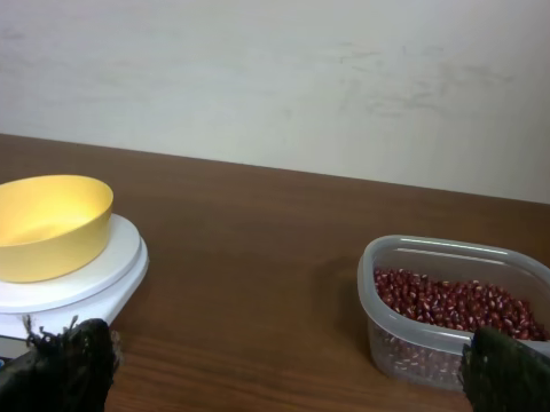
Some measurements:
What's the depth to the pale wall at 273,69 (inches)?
22.3
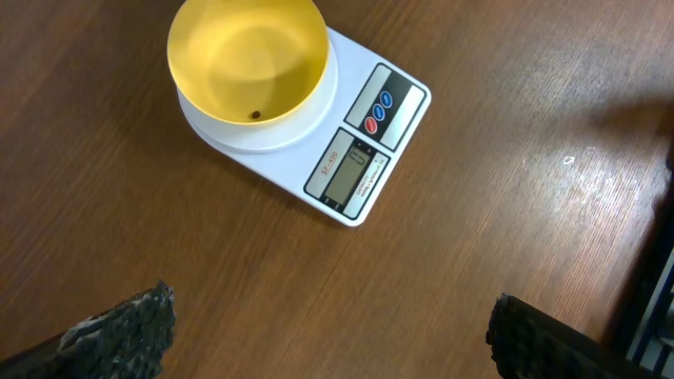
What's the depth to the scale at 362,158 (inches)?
12.3
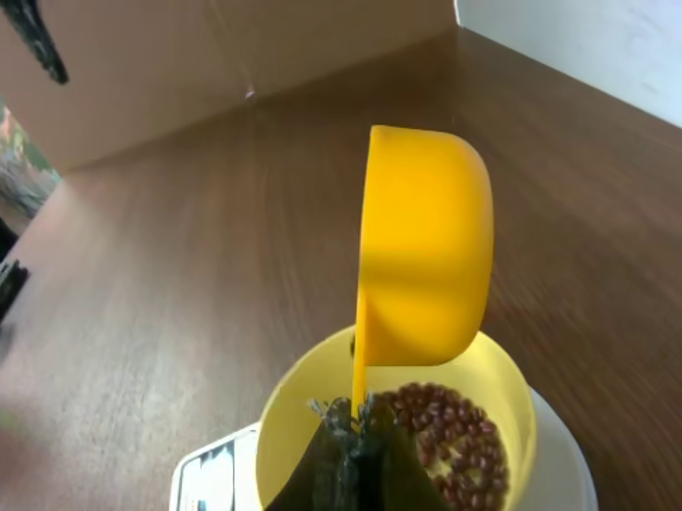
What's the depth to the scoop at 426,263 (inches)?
3.8
